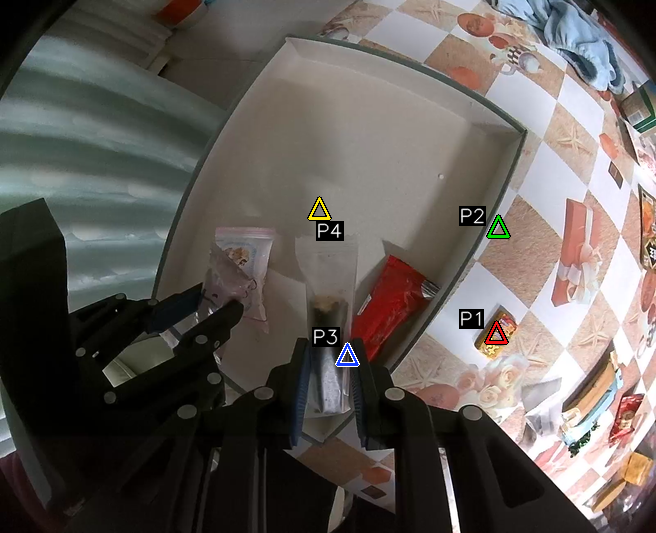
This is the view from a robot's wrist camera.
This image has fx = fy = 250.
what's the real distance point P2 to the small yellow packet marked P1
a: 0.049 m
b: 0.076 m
b
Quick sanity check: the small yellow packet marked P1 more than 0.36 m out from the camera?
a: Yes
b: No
b
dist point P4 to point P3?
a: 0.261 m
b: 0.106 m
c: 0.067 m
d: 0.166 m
b
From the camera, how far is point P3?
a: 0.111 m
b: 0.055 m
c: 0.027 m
a
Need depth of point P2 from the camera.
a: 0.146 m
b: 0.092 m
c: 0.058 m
a
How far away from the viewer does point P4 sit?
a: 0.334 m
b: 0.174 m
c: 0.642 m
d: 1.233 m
b
